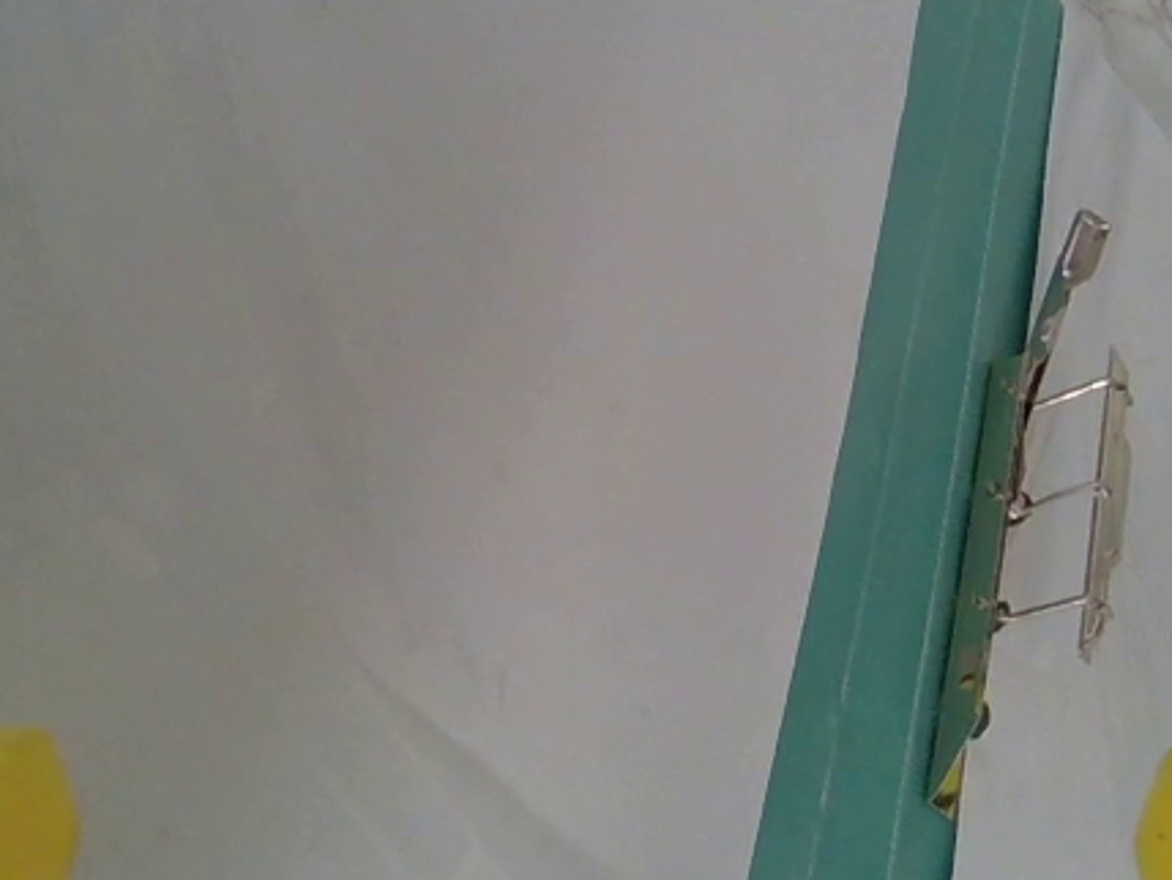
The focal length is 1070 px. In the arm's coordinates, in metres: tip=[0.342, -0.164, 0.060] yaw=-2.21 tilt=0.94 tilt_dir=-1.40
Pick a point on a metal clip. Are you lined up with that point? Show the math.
Metal clip: pixel (1001, 498)
Going straight down, the gripper lands at: (341, 731)
Gap right in the picture ≈ 0.151 m
Gap up in the picture ≈ 0.037 m
Picture right, in the arm's axes = (cos(yaw), sin(yaw)) = (cos(-2.21), sin(-2.21)) = (-0.597, -0.803)
Picture up, in the arm's axes = (-sin(yaw), cos(yaw)) = (0.803, -0.597)
Move = gap right × picture right + gap up × picture up = 0.151 × (-0.597, -0.803) + 0.037 × (0.803, -0.597) = (-0.060, -0.143) m
Goal = tip + move = (0.342, -0.164) + (-0.060, -0.143) = (0.282, -0.307) m
Distance to move = √((-0.060)² + (-0.143)²) = 0.155 m
Lined up (within 0.02 m)? 0.155 ≥ 0.02, so no
